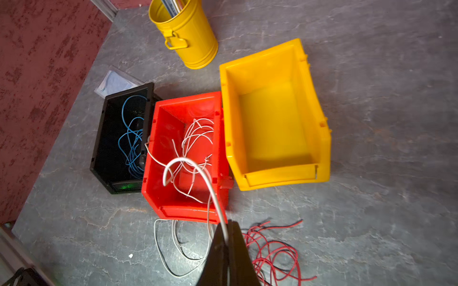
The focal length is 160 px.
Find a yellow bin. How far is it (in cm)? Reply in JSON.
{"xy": [186, 31], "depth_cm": 29.1}
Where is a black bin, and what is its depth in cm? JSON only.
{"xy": [108, 167], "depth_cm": 30.9}
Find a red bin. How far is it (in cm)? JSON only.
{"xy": [175, 112], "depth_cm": 29.0}
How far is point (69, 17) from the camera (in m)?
0.516
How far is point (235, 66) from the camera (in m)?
0.246
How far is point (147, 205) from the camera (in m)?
0.320
